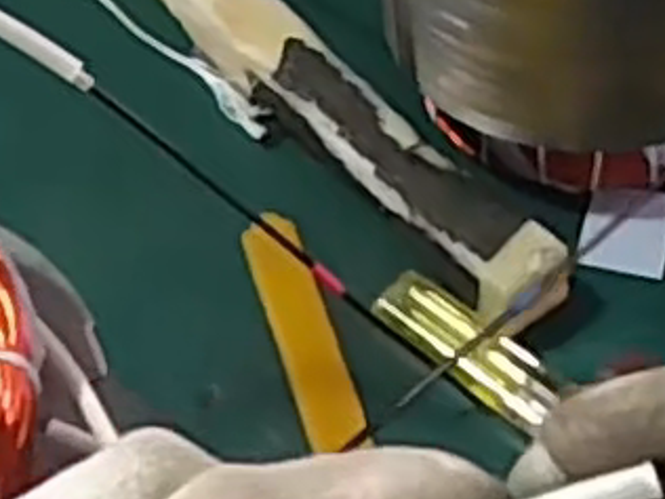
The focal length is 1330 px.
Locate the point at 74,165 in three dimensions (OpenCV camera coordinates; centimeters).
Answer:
(-10.2, -3.3, 52.5)

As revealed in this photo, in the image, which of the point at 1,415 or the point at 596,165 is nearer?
the point at 1,415

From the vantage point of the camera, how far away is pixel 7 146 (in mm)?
537

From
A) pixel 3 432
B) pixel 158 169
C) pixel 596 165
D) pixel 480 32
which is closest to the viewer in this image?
pixel 3 432

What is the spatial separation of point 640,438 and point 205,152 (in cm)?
32.8

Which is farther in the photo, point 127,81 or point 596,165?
point 127,81

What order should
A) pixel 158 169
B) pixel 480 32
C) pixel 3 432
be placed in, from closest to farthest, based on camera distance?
pixel 3 432 < pixel 480 32 < pixel 158 169

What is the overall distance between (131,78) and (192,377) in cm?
14.1

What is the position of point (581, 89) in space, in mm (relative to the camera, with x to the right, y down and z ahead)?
(83, -53, 440)

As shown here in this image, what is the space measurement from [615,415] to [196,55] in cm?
35.6

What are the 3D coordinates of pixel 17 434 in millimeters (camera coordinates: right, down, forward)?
(-59, 35, 254)

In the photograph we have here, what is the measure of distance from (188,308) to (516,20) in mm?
153

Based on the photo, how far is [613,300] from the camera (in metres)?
0.46

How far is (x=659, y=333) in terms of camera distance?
1.466 ft

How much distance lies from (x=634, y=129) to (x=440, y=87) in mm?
68

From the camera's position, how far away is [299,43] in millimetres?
493

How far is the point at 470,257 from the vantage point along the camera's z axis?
436 millimetres

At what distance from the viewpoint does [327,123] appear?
1.560 feet

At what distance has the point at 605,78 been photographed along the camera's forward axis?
439mm

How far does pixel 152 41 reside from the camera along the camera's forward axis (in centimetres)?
53.8

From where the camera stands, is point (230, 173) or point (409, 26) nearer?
point (409, 26)

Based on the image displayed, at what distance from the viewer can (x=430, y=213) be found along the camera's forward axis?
0.44 meters

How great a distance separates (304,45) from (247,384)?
0.13 m
